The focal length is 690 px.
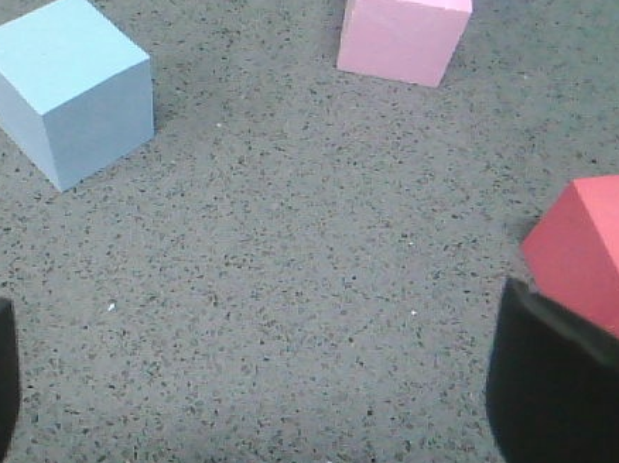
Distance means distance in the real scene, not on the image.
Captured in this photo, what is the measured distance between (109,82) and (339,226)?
0.443ft

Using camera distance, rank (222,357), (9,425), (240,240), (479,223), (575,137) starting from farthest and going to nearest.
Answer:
(575,137) > (479,223) > (240,240) > (222,357) > (9,425)

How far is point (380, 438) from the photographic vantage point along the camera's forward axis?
304 mm

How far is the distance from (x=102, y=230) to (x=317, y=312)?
0.367ft

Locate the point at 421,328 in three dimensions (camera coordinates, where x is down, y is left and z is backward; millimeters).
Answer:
(45, -52, -335)

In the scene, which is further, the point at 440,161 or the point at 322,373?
the point at 440,161

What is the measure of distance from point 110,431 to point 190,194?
0.123m

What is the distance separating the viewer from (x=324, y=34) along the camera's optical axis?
433 millimetres

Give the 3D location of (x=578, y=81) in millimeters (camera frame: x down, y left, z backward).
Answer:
(-94, -167, -443)

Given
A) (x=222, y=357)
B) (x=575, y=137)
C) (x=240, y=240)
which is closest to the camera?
(x=222, y=357)

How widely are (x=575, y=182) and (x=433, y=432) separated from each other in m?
0.126

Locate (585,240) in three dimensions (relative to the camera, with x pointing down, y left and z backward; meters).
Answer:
(0.003, -0.119, -0.315)

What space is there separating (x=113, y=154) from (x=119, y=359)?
0.358 ft

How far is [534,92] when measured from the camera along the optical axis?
432 millimetres

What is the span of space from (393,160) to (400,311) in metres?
0.091

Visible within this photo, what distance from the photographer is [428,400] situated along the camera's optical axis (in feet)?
1.040

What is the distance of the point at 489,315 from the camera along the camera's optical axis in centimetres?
34.4

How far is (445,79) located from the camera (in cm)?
42.7

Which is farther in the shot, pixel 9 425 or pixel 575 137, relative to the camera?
pixel 575 137

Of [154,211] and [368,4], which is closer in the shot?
[154,211]

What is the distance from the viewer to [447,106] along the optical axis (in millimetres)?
415

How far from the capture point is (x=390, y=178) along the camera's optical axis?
1.247 feet

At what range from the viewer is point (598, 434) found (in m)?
0.083
